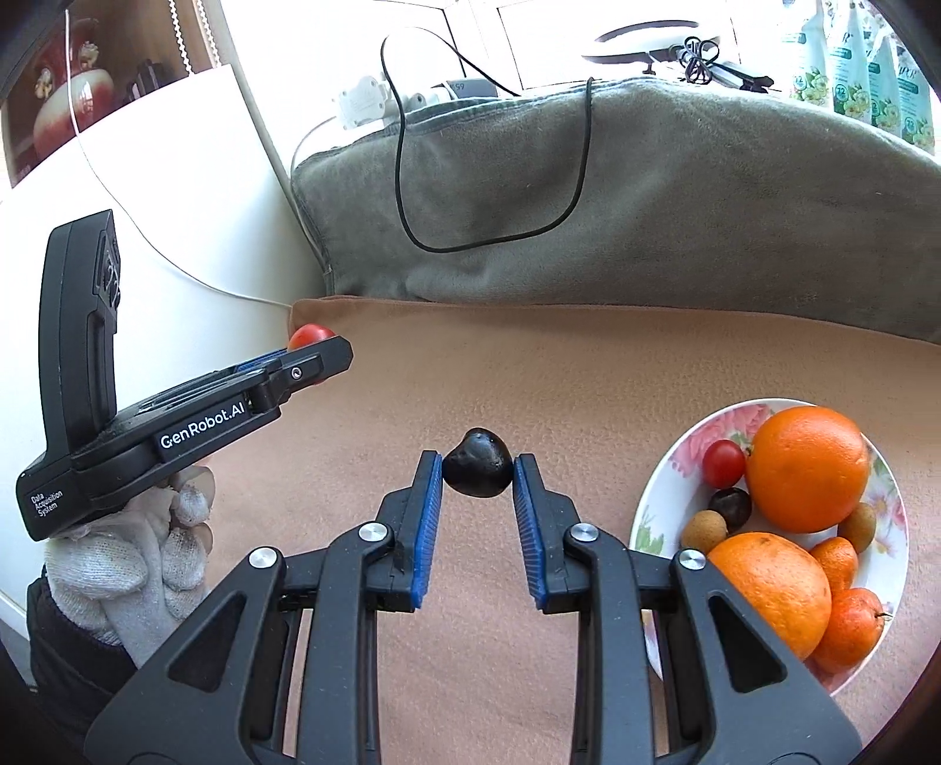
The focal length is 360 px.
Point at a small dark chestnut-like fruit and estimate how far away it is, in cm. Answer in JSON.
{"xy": [478, 471], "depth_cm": 11.6}
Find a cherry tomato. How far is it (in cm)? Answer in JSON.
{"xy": [724, 464], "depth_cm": 14.7}
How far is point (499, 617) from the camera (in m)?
0.157
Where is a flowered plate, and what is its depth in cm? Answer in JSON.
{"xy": [659, 489], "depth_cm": 15.8}
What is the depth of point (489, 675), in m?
0.132
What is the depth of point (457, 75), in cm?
73.3
